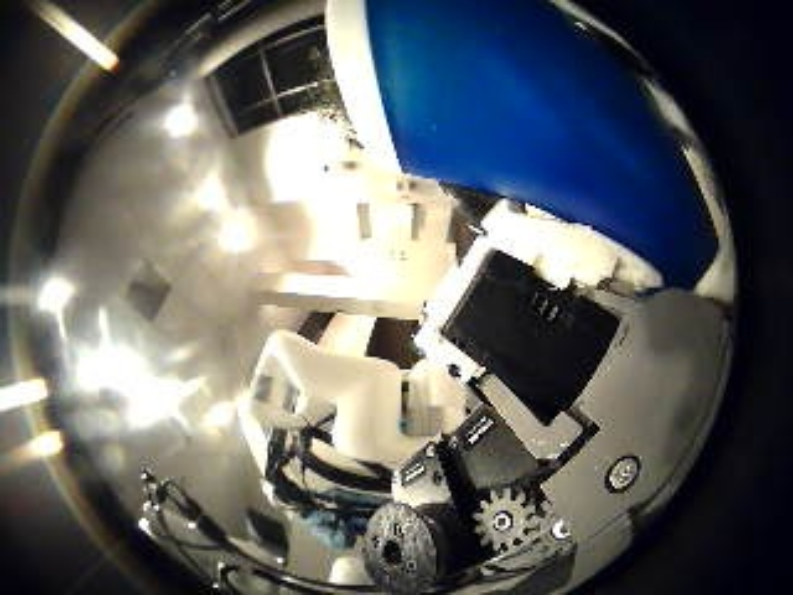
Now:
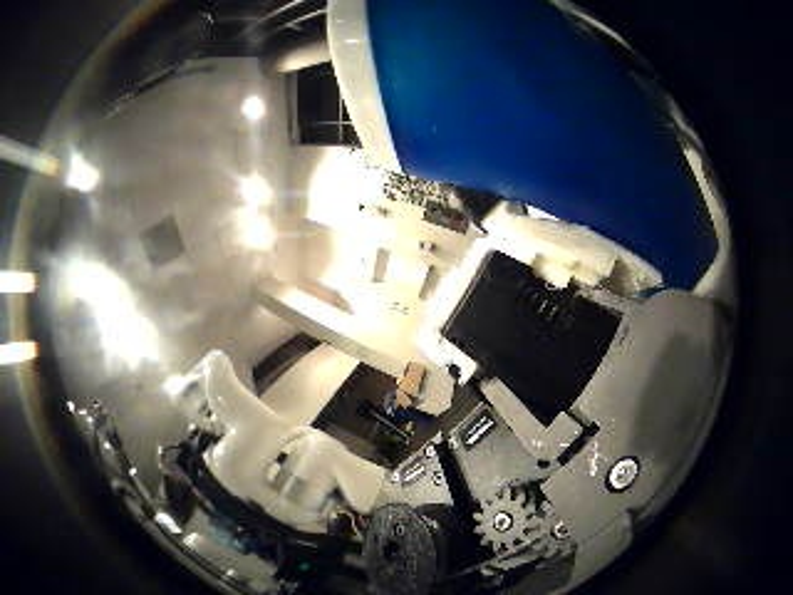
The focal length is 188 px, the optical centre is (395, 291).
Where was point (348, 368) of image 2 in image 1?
[367, 327]
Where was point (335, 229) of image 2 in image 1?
[306, 201]
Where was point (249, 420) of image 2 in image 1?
[361, 378]
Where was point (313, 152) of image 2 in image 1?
[257, 136]
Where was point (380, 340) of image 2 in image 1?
[387, 291]
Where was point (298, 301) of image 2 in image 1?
[296, 284]
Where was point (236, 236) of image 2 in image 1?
[213, 248]
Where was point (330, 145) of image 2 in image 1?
[272, 122]
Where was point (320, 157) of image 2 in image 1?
[266, 138]
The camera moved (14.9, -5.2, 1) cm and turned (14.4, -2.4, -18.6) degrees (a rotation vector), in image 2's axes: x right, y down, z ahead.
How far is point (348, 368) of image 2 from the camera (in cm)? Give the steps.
In image 1: (367, 327)
Lens distortion: small
With the camera's turn undone = (367, 327) rotated by (-14.4, 2.4, 18.6) degrees = (354, 368)
Disparity in x = 354 − 348 = 6 px, too small to triangulate
Estimated depth ≈ 423.1 cm
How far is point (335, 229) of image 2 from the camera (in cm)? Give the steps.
In image 1: (306, 201)
Lens distortion: too large to triangulate
Estimated depth ≈ 347.5 cm
